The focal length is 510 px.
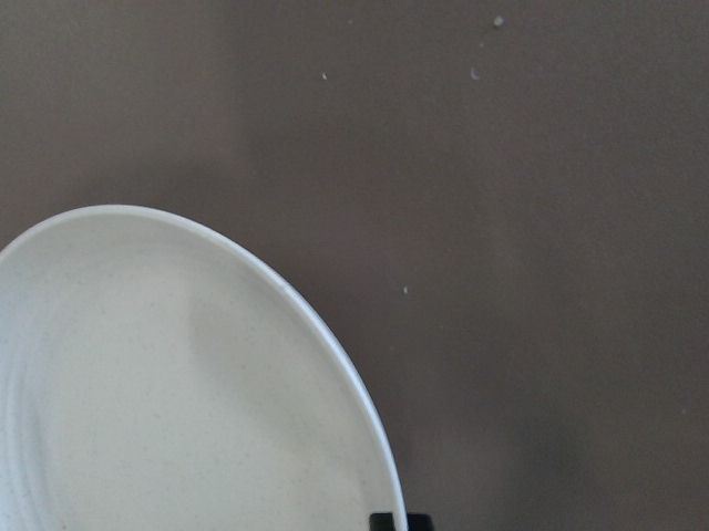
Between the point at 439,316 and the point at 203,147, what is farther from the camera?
the point at 203,147

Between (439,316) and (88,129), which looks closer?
(439,316)

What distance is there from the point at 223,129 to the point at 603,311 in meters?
0.15

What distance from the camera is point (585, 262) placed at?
0.16 meters

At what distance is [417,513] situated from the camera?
183 millimetres

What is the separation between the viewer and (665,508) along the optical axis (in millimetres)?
159

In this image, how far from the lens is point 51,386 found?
220mm

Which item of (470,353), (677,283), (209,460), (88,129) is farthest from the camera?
(88,129)

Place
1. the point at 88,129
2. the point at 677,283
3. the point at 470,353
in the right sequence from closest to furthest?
1. the point at 677,283
2. the point at 470,353
3. the point at 88,129

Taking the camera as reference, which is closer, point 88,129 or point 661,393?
point 661,393

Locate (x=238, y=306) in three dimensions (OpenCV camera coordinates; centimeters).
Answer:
(-4.2, 1.6, 18.4)

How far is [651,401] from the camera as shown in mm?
158

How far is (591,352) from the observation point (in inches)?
6.39

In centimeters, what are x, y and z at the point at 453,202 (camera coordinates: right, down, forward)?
(3.3, -2.0, 17.2)

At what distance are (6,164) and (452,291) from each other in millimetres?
214

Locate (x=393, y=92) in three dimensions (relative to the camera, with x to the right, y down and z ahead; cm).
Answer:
(1.3, -5.9, 17.5)

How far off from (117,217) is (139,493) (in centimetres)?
11.7

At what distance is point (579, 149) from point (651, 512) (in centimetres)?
11.6

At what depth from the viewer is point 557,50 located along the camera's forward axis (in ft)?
0.52

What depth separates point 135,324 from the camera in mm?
201

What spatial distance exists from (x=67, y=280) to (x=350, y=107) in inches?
5.07

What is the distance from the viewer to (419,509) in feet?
0.61

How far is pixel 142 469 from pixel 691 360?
0.20 metres
